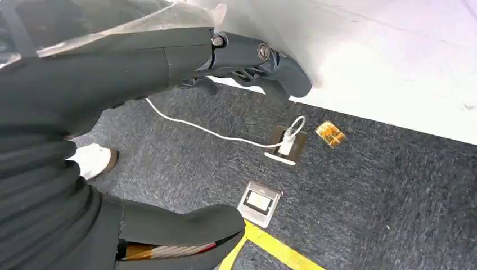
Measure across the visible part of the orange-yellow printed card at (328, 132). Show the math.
Real size ~ 6.8 cm
Edge pixels: (321, 124), (339, 143)
Apparent size = sqrt((339 - 321)**2 + (143 - 124)**2) = 26 px
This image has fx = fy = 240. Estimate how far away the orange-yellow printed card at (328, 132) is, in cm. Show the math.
Distance from the camera = focal length * real size / apparent size = 240 * 6.8 / 26 = 62.8 cm
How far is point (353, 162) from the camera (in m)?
0.561
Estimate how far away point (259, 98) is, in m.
0.761
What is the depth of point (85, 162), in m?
0.921
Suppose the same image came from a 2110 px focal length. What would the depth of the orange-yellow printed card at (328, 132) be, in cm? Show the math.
Distance from the camera = focal length * real size / apparent size = 2110 * 6.8 / 26 = 551.8 cm
